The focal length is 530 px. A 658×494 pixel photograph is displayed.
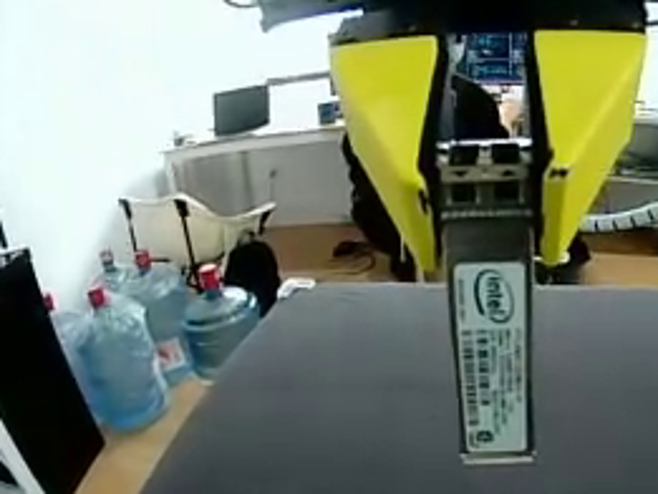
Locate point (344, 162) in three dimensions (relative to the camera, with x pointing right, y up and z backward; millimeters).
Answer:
(70, 493, -3126)

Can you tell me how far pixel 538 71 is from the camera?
0.390 feet

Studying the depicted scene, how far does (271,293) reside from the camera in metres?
2.111

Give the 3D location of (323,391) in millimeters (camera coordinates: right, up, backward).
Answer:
(-7, -120, -439)

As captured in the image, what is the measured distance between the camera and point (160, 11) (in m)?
2.559

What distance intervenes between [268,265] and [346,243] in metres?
0.984

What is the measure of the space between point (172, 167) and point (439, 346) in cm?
256.3

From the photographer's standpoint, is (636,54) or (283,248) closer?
(636,54)

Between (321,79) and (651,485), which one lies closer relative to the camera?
(651,485)

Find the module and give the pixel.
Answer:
(495, 344)

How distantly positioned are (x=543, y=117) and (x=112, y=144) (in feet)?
8.349

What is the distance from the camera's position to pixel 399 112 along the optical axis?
4.95 inches

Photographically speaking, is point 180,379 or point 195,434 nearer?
point 195,434

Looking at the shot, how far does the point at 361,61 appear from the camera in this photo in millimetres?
139

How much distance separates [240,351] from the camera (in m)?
0.531

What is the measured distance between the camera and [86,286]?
219.3cm

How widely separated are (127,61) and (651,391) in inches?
103.93

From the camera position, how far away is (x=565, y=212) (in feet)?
0.343
